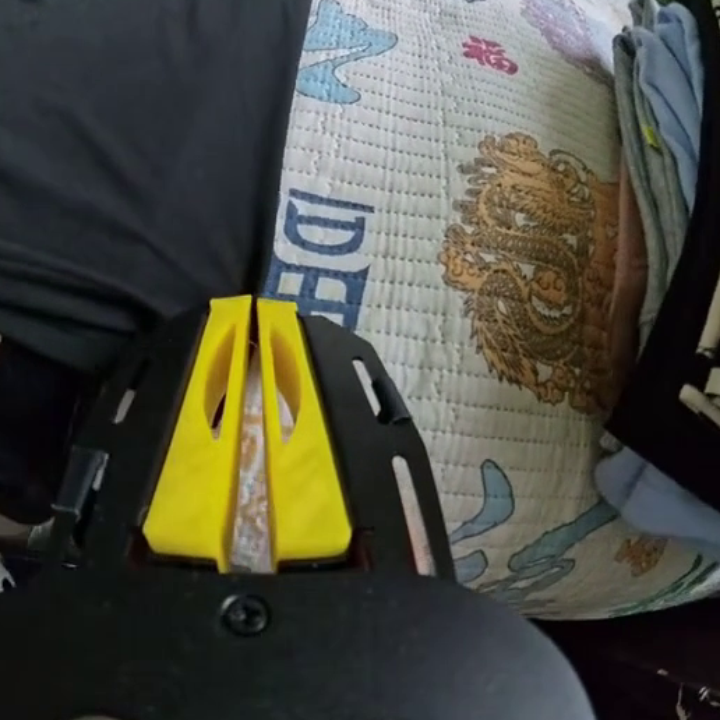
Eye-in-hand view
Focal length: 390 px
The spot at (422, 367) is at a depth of 20 cm.
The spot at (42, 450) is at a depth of 15 cm.
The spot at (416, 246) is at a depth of 21 cm.
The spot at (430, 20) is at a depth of 27 cm.
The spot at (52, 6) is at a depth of 16 cm.
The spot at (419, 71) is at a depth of 24 cm.
